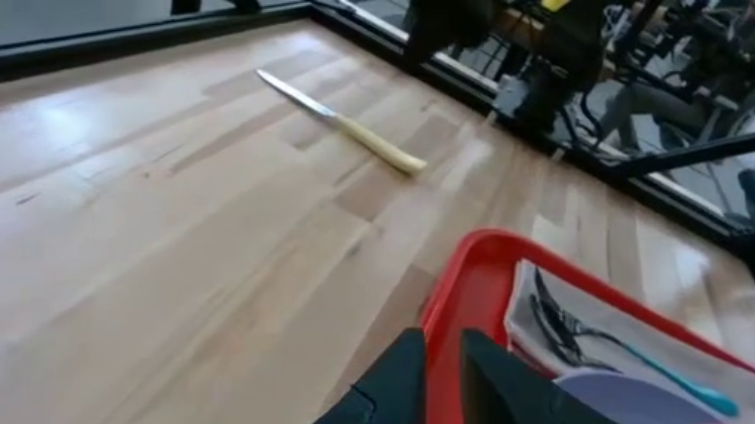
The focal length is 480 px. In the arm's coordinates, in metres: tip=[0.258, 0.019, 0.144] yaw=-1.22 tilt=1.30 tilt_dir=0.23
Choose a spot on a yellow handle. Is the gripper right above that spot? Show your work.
Yellow handle: pixel (389, 153)
Spot straight below the gripper: below the image
Offset right in the image ≈ 0.021 m
Offset up in the image ≈ 0.377 m
Image right, in the arm's axes = (cos(yaw), sin(yaw)) = (cos(-1.22), sin(-1.22)) = (0.344, -0.939)
Image up, in the arm's axes = (-sin(yaw), cos(yaw)) = (0.939, 0.344)
Move = offset right × image right + offset up × image up = 0.021 × (0.344, -0.939) + 0.377 × (0.939, 0.344) = (0.361, 0.110) m
Target = tip + move = (0.258, 0.019) + (0.361, 0.110) = (0.619, 0.129) m
Distance to move = √(0.361² + 0.110²) = 0.377 m
Lined up (within 0.02 m)? 0.377 ≥ 0.02, so no
